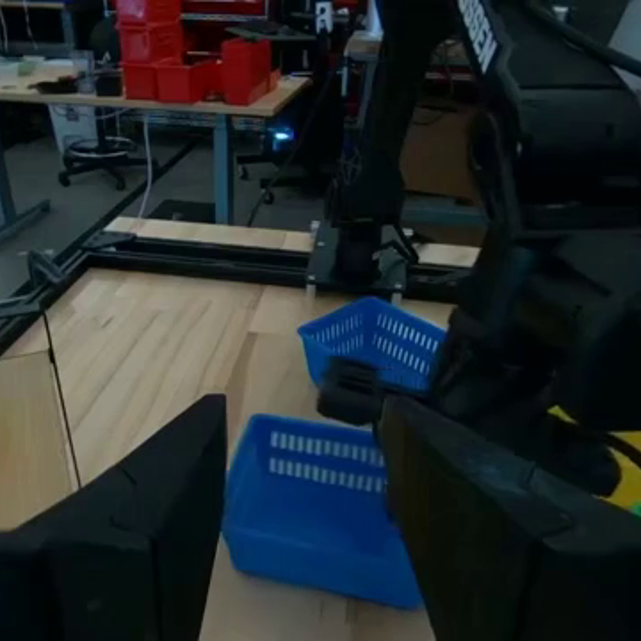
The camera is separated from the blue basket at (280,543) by 36.6 centimetres.
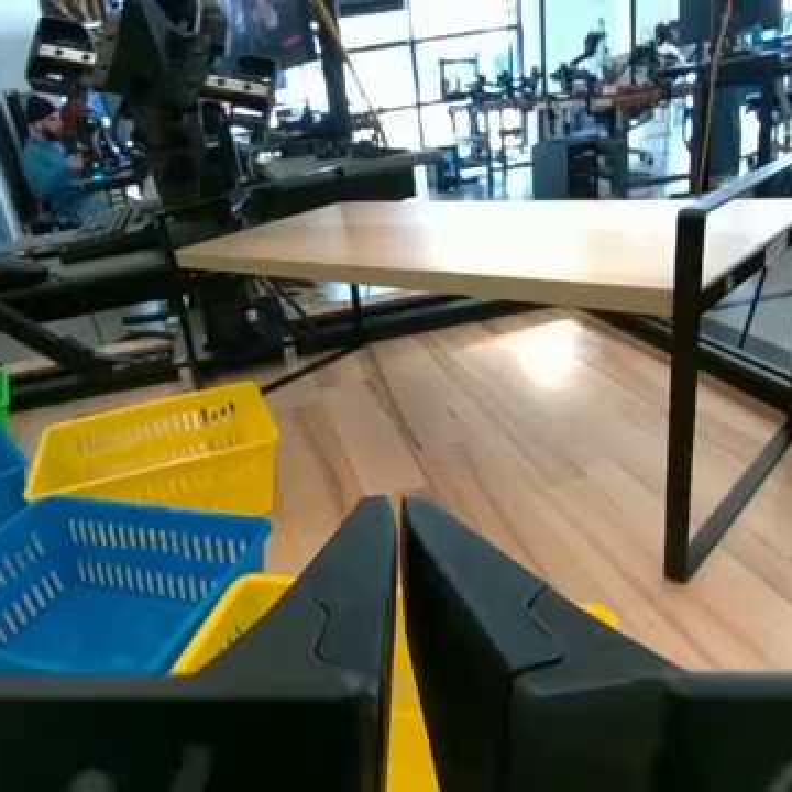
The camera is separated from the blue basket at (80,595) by 40.0 centimetres.
